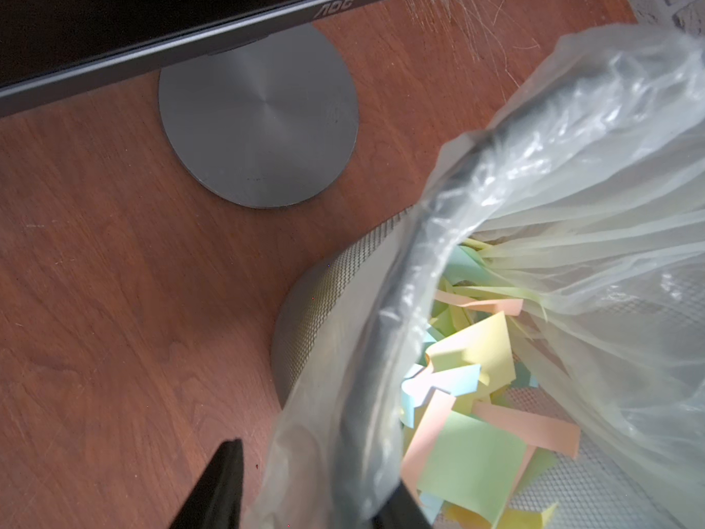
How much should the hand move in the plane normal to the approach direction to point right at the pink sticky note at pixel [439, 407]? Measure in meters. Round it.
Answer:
Right: 0.08 m, then down: 0.08 m.
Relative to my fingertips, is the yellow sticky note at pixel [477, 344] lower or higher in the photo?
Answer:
Higher.
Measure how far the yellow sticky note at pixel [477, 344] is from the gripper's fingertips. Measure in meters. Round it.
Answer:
Approximately 0.15 m.
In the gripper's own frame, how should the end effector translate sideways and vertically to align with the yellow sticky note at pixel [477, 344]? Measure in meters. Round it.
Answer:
Right: 0.10 m, then down: 0.05 m.
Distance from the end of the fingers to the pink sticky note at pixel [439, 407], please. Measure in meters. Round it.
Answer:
Approximately 0.14 m.
